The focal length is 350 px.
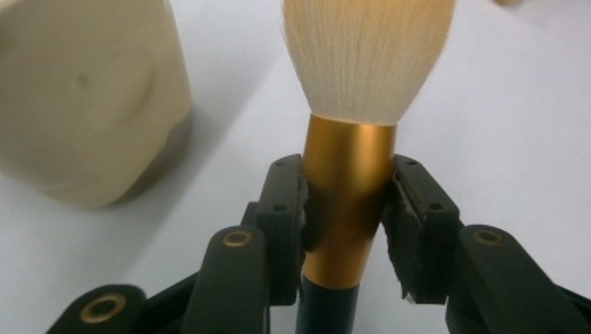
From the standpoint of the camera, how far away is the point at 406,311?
166 millimetres

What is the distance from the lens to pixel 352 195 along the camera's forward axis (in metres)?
0.080

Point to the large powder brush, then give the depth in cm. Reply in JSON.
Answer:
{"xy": [360, 114], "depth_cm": 7.5}

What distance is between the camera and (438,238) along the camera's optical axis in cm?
6.5

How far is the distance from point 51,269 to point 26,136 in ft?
0.269

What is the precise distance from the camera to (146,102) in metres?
0.139

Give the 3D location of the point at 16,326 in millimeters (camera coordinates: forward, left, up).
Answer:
(145, 113, -65)

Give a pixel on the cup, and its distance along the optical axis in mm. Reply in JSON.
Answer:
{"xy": [78, 91], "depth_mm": 103}

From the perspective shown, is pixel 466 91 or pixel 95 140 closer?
pixel 95 140

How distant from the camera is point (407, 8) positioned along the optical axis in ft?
0.208

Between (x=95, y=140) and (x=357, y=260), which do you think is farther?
(x=95, y=140)

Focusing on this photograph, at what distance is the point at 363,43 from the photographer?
67 millimetres

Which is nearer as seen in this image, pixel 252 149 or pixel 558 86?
pixel 252 149

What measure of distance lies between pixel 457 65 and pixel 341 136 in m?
0.194

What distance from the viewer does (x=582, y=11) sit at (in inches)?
10.74

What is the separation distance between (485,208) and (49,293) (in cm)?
22.0

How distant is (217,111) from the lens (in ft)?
0.633

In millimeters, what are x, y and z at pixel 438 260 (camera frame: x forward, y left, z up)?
(66, -28, -18)

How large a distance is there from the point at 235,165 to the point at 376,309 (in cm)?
10.1
